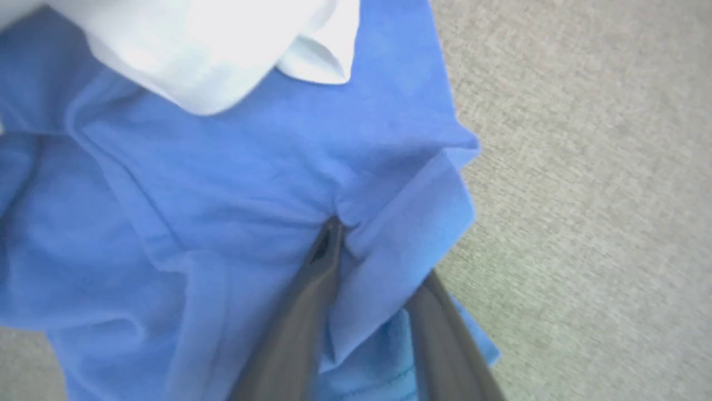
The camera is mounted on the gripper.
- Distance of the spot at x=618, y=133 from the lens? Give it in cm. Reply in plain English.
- Roughly 9.0 cm from the viewpoint.
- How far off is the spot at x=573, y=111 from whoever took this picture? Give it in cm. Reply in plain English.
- Looks like 8.9 cm.
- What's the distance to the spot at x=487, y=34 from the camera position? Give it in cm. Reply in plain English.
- Its depth is about 8.9 cm.
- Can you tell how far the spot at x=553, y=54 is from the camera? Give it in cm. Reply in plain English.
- Maybe 8.9 cm.
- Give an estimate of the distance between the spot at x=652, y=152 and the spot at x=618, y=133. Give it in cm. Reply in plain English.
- The distance is about 1.5 cm.
